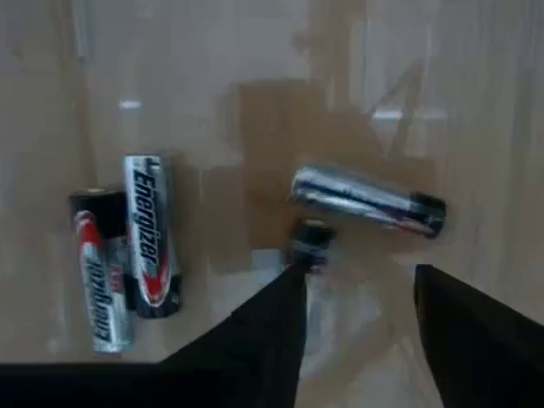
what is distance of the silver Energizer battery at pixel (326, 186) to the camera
Approx. 4.8 inches.
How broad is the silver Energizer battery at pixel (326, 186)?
Approx. 0.4 inches.
